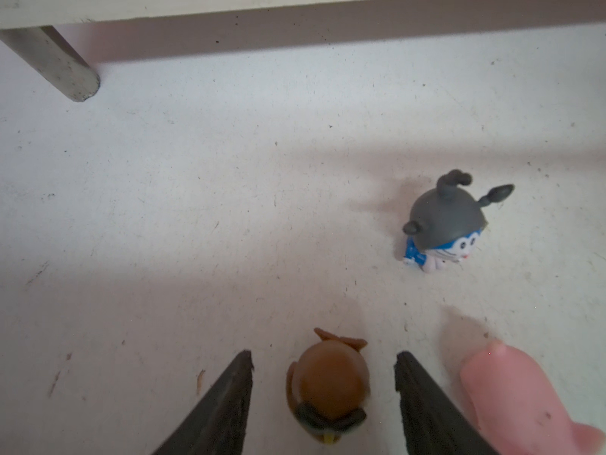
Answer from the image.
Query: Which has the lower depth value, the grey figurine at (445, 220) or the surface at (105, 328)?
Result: The grey figurine at (445, 220)
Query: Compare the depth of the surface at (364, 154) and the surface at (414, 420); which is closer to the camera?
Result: The surface at (414, 420)
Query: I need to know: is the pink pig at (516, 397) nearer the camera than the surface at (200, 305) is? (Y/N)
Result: Y
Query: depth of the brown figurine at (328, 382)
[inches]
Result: 3 in
